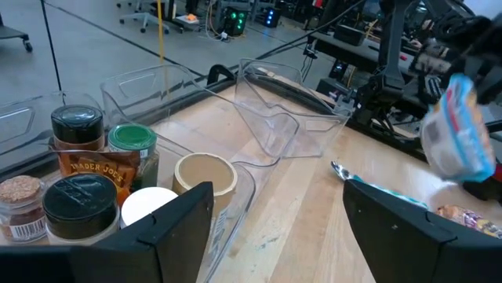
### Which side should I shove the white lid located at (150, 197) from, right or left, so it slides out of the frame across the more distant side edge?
Left

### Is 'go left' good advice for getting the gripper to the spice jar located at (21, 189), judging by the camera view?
Yes

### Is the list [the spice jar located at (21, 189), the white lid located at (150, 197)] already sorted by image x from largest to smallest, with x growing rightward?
No

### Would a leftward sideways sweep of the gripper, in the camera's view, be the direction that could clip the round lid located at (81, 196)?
Yes

